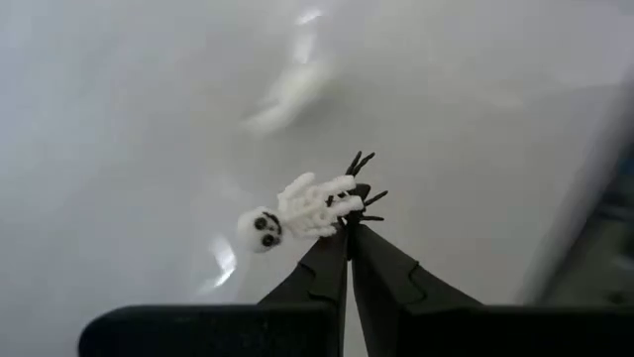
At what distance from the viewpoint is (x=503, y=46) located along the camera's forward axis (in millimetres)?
151

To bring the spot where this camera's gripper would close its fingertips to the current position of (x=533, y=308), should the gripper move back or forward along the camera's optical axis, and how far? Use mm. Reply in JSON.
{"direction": "back", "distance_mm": 73}

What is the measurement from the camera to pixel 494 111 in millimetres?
160

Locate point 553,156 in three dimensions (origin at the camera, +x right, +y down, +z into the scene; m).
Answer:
(0.129, -0.014, 0.176)

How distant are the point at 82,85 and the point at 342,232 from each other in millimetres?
112

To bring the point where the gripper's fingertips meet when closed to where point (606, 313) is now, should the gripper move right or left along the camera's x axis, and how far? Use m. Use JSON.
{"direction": "right", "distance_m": 0.022}

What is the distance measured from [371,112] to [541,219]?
0.417 feet

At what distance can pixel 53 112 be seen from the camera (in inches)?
4.76

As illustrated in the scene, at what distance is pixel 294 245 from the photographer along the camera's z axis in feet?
0.524

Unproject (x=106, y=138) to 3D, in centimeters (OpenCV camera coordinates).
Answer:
(-8.5, -1.7, 12.7)

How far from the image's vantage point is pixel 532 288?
0.203 metres

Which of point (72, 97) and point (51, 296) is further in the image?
point (51, 296)

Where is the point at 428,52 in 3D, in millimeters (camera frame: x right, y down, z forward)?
(49, -58, 144)

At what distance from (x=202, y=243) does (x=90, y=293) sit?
0.180 ft

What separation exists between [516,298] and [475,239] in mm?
60

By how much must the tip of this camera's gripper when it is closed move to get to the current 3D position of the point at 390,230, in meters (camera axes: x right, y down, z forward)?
(0.027, 0.006, 0.059)

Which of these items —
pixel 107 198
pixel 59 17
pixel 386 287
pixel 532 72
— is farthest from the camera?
pixel 532 72

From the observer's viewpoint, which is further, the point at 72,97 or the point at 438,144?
the point at 438,144

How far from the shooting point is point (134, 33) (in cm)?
11.9

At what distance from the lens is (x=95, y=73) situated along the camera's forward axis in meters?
0.120

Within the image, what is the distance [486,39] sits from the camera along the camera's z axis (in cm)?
14.8

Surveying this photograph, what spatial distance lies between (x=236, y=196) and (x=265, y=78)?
0.053 m

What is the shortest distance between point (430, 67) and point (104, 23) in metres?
0.133

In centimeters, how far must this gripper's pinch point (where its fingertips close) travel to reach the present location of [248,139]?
6.3

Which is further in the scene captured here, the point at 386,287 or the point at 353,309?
the point at 353,309

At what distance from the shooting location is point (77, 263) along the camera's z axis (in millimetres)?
140

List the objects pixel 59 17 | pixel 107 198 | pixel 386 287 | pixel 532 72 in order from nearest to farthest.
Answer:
1. pixel 386 287
2. pixel 59 17
3. pixel 107 198
4. pixel 532 72
